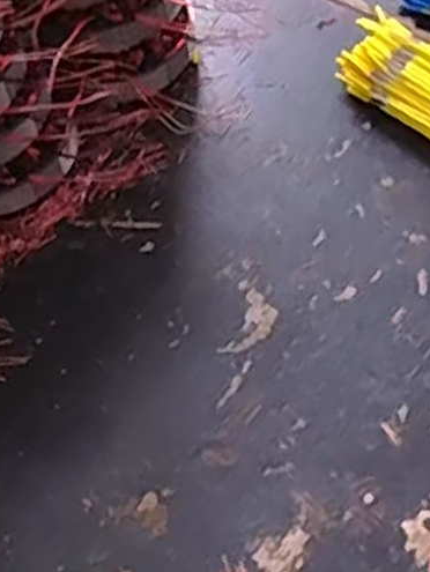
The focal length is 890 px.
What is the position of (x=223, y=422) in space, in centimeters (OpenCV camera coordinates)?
(0.3, 5.5, 38.2)

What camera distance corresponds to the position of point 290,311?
0.411 meters

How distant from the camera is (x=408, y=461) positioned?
37.0 centimetres

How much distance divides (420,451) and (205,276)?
120mm

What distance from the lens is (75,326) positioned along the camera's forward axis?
1.350 ft

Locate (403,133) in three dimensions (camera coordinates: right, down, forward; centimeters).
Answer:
(9.7, -7.9, 46.2)

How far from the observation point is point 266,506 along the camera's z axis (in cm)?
36.2

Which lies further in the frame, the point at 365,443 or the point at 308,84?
the point at 308,84

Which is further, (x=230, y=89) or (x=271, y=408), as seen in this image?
(x=230, y=89)

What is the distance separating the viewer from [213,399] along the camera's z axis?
0.389 meters

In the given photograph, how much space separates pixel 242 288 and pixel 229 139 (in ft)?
0.304

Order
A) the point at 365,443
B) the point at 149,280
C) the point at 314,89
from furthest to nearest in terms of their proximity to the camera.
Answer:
the point at 314,89, the point at 149,280, the point at 365,443

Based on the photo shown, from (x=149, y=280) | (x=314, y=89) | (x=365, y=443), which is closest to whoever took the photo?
(x=365, y=443)

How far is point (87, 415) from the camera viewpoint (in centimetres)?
38.9

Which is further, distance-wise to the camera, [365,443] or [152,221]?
[152,221]

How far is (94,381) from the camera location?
39.7 cm

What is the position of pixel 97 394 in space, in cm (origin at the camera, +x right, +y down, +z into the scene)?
(-5.1, 4.6, 39.3)

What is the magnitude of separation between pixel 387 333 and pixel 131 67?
0.189 metres

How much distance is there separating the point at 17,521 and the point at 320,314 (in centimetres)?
15.5

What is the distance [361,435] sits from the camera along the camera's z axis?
376 mm

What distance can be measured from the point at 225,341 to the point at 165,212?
77mm

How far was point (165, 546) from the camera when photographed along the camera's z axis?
0.357 m

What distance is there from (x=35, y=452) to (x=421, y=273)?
18.8 centimetres
